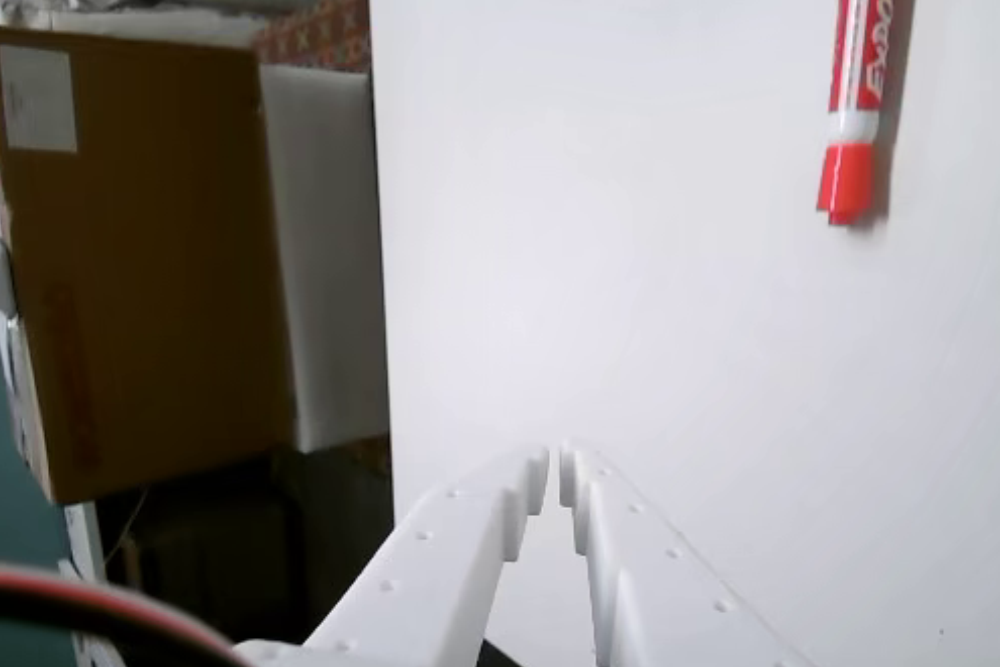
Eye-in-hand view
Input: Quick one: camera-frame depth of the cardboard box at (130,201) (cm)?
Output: It's 67.7cm away.
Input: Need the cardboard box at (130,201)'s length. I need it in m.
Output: around 0.432m
